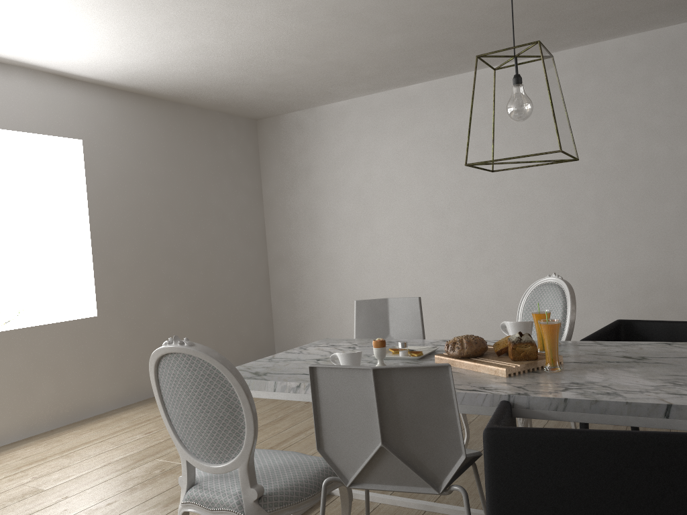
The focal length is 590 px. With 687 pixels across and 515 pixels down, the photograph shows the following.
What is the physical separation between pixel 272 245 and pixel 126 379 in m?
2.04

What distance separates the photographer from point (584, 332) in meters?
4.48

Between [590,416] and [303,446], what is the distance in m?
1.89

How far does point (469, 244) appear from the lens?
4894mm

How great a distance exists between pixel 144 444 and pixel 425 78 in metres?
3.46

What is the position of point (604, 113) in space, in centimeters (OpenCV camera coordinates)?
(190, -105, 433)

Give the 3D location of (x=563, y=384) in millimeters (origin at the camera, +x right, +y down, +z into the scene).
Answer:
(641, 370, 1730)

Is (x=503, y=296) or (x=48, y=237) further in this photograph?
(x=503, y=296)

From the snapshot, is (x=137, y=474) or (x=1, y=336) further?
(x=1, y=336)

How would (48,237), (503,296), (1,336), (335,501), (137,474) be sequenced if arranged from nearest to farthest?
(335,501), (137,474), (1,336), (48,237), (503,296)

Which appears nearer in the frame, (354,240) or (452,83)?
(452,83)

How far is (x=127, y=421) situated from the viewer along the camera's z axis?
12.9 feet

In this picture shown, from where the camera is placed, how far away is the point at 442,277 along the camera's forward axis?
5.03m

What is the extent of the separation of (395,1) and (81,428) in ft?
10.7

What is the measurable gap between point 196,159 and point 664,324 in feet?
12.8

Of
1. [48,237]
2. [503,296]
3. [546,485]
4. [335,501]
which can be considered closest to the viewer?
[546,485]

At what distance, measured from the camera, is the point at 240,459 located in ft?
5.29

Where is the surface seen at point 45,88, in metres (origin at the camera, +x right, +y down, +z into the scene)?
(-2.01, -1.14, 4.01)

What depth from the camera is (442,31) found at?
383cm

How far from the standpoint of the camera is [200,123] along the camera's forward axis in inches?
207

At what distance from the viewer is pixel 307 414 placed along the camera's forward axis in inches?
148

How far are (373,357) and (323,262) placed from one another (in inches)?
129

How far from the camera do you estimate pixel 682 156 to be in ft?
13.4
